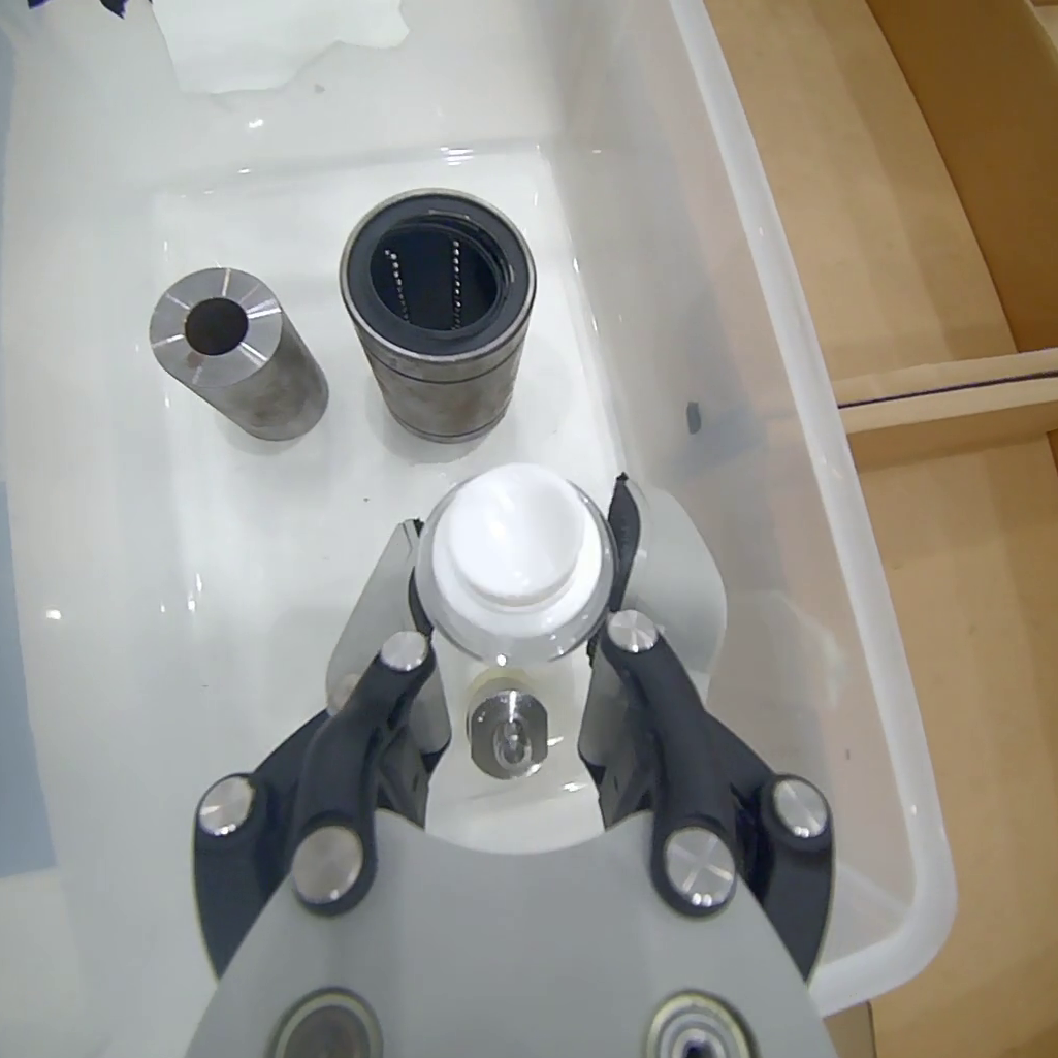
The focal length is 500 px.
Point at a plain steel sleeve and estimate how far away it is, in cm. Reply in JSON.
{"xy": [241, 356], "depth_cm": 14.2}
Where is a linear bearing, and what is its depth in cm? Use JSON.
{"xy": [438, 308], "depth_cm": 16.8}
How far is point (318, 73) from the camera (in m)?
0.168
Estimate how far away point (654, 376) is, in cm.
17.0
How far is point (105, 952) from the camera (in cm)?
16.0
